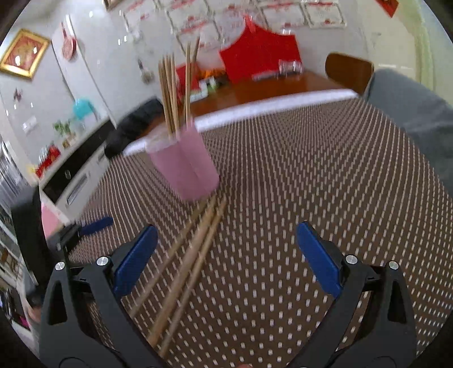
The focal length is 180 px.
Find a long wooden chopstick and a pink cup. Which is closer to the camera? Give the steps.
Long wooden chopstick: pixel (195, 272), depth ≈ 17.8 cm
Pink cup: pixel (183, 160), depth ≈ 22.6 cm
Depths: 17.8 < 22.6
Answer: long wooden chopstick
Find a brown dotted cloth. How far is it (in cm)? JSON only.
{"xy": [337, 166], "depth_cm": 22.1}
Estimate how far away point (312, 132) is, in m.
0.30
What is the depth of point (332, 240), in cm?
15.3
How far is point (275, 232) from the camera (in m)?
0.19
